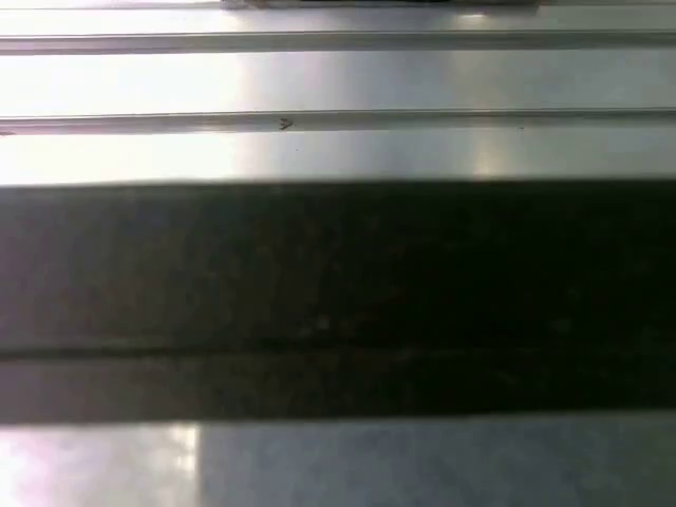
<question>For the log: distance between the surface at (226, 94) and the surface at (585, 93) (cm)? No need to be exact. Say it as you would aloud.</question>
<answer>Seventeen centimetres</answer>
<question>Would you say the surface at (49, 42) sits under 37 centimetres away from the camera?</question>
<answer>Yes</answer>
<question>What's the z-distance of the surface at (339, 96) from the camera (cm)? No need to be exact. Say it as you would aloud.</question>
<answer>Twenty centimetres</answer>
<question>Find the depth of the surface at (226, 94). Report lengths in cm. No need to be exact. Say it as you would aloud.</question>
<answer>Twenty centimetres</answer>
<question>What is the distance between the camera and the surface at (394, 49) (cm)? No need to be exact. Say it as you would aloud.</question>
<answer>Twenty centimetres</answer>
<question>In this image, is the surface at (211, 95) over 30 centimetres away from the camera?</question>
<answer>No</answer>
